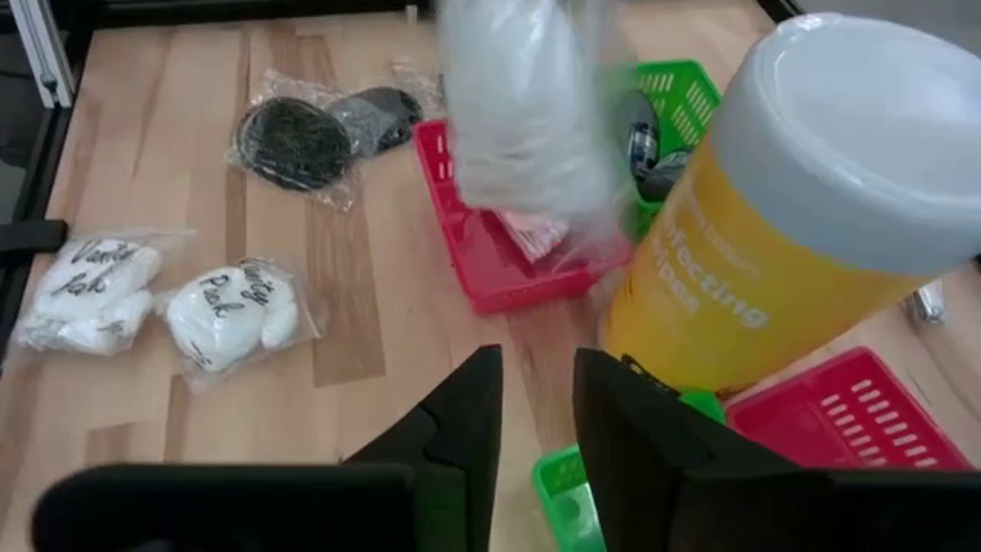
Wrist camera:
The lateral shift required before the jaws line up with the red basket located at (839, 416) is 21.5 centimeters to the right.
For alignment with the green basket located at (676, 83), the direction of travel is right.
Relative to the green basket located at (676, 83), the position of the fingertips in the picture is lower.
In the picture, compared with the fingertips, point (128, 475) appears lower.
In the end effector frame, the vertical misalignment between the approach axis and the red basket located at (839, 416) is 14.1 centimeters down.
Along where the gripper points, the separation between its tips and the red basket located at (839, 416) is 17.2 centimeters.
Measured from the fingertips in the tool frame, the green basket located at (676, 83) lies 15.4 centimeters to the right, 6.2 centimeters up and 37.6 centimeters forward.
